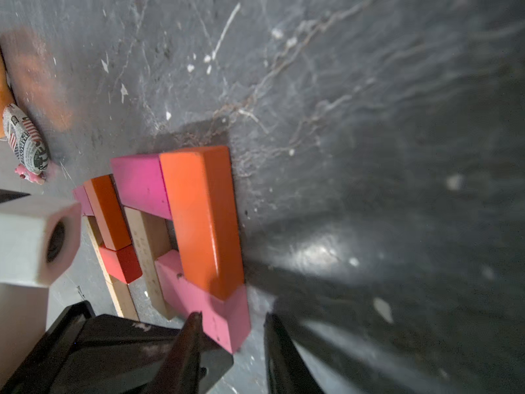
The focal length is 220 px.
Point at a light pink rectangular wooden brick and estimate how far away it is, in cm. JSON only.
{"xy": [226, 315], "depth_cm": 9.8}
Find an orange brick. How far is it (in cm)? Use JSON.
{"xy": [99, 187], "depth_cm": 18.4}
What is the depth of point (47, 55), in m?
0.216
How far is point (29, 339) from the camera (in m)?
0.108
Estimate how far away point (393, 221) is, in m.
0.059
